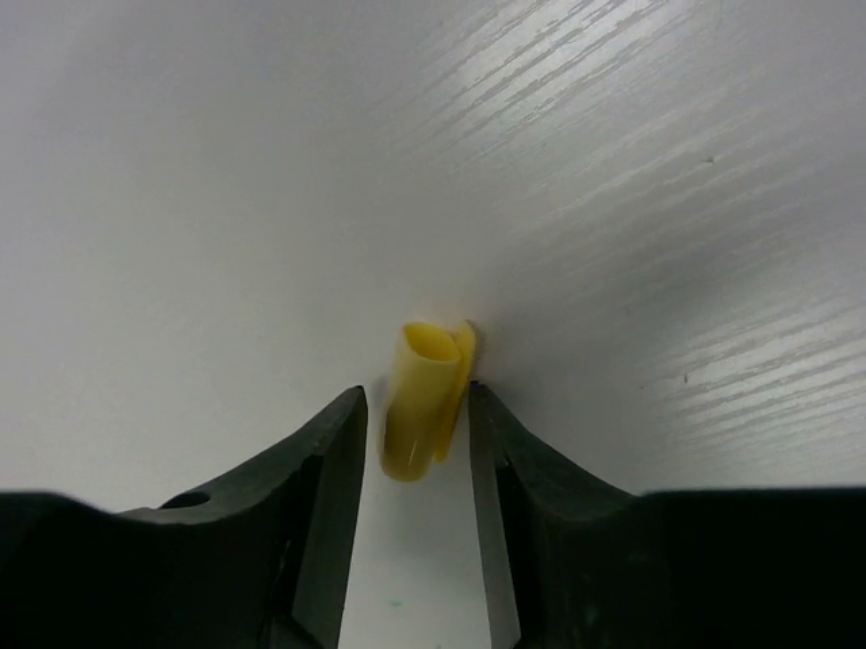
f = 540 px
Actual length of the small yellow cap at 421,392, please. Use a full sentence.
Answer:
In the real world, the longest dimension of the small yellow cap at 421,392 is about 45 mm.
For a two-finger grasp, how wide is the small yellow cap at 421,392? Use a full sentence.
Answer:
To grasp the small yellow cap at 421,392, the gripper must open about 20 mm.
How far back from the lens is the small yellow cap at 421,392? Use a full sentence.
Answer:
The camera is separated from the small yellow cap at 421,392 by 138 mm.
